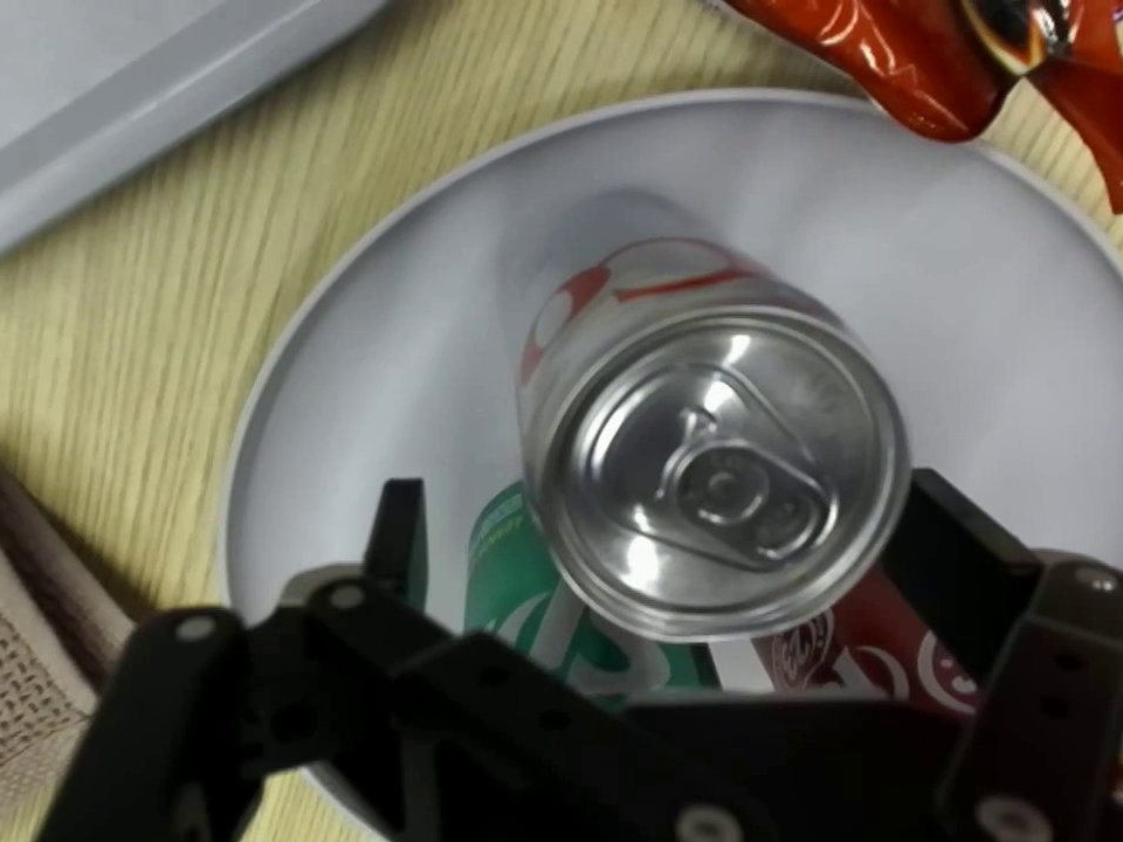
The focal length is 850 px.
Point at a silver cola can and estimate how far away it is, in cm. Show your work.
Position in the image: (714, 425)
Endpoints: (520, 435), (885, 386)
Span in the image = sqrt((885 - 520)**2 + (435 - 386)**2) = 368 px
True span ~ 5.2 cm
Depth = focal length * true span / span in the image = 850 * 5.2 / 368 = 12.0 cm
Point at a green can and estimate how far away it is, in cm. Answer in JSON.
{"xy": [526, 606], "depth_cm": 17.9}
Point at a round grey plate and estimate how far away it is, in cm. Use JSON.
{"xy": [969, 273], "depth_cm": 21.5}
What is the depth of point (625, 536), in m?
0.127
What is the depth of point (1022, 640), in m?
0.093
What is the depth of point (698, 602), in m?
0.130
